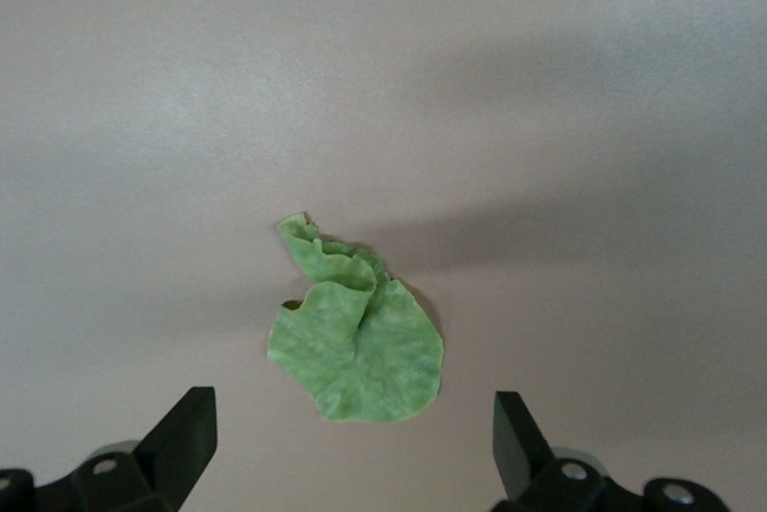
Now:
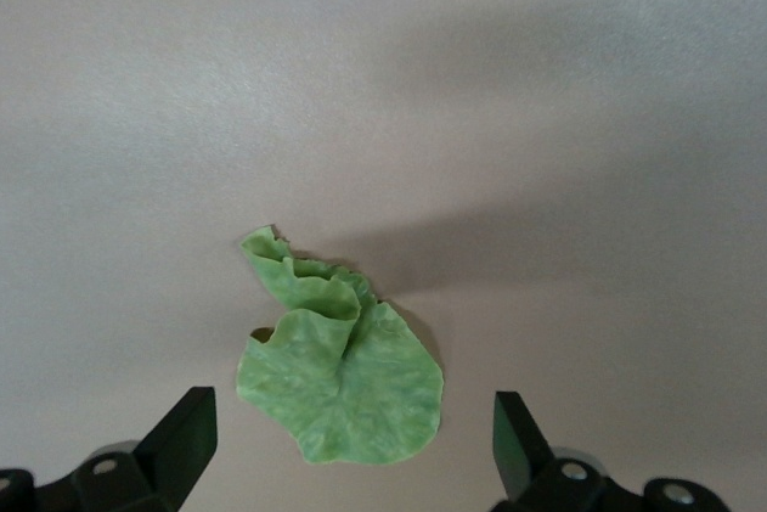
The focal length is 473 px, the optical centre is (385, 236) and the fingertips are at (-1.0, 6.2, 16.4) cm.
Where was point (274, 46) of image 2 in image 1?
[313, 66]
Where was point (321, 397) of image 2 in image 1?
[339, 360]
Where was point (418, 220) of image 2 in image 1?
[426, 211]
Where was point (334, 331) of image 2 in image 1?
[354, 301]
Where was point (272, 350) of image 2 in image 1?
[300, 318]
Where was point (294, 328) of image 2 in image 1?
[321, 298]
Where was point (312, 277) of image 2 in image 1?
[338, 255]
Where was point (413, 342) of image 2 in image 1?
[419, 313]
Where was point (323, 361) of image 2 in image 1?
[344, 327]
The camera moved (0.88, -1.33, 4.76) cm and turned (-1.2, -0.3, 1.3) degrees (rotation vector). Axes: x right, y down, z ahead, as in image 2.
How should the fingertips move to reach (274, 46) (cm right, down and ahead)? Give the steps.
In image 1: (313, 66)
Lens distortion: small
With the camera's turn undone = (313, 66) rotated by (1.2, 0.3, -1.3) degrees = (311, 57)
Disparity in x = 311 - 274 = 37 px
Pixels from centre = 311 - 385 = -74 px
Depth = (focal length · move right - pixels from centre · move ahead) / disparity = (473 · 0.88 - (-74) · 4.76) / 37 = (416.24 - (-352.24)) / 37 = 768.48 / 37 = 20.8 cm
Right of the camera = (x - centre x) · depth / focal length = (274 - 385) · 20.8 / 473 = -4.9 cm
Down from the camera = (y - centre y) · depth / focal length = (46 - 236) · 20.8 / 473 = -8.4 cm
From the fingertips = (right, down, depth) - fingertips = (-4.9, -8.4, 20.8) - (-1.0, 6.2, 16.4) = (-3.9, -14.6, 4.4) cm
Between the fingers? no
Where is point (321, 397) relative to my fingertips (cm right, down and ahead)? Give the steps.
In image 1: (339, 360)
Lens distortion: small
With the camera's turn undone = (339, 360) rotated by (1.2, 0.3, -1.3) degrees = (344, 350)
Disparity in y = 350 - 397 = -47 px
Pixels from centre = 350 - 236 = 114 px
Depth = (focal length · move down - pixels from centre · move ahead) / disparity = (473 · (-1.33) - 114 · 4.76) / (-47) = (-629.09 - 542.64) / (-47) = -1171.73 / (-47) = 24.9 cm
Right of the camera = (x - centre x) · depth / focal length = (321 - 385) · 24.9 / 473 = -3.4 cm
Down from the camera = (y - centre y) · depth / focal length = (397 - 236) · 24.9 / 473 = 8.5 cm
From the fingertips = (right, down, depth) - fingertips = (-3.4, 8.5, 24.9) - (-1.0, 6.2, 16.4) = (-2.4, 2.3, 8.5) cm
Between the fingers? no
